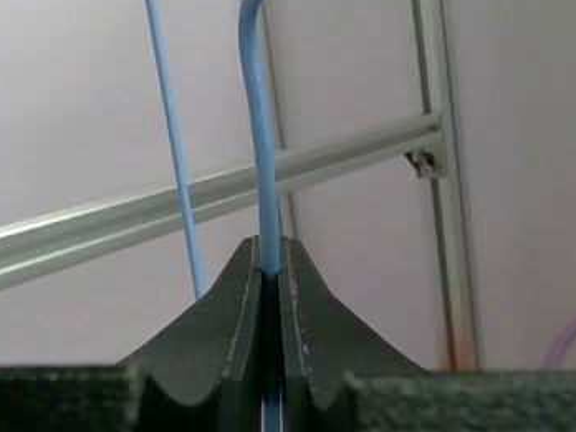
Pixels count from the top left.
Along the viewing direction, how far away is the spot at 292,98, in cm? 90.2 cm
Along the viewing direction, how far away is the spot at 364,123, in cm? 83.3 cm
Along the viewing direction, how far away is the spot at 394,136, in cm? 63.0 cm
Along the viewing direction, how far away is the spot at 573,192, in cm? 67.4 cm
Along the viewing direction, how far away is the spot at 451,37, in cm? 68.7 cm
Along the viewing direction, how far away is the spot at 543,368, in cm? 75.0 cm
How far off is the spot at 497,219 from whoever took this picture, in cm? 74.3 cm
